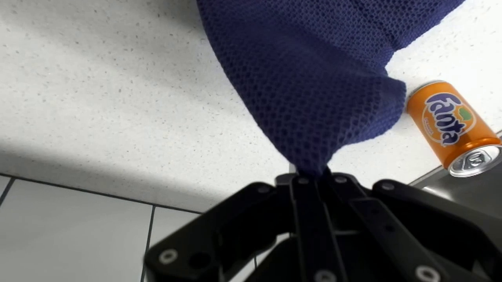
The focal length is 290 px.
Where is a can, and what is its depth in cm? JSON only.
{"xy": [464, 142], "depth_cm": 28.8}
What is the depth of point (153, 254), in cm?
8.5
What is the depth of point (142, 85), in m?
0.31
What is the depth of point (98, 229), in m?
0.44
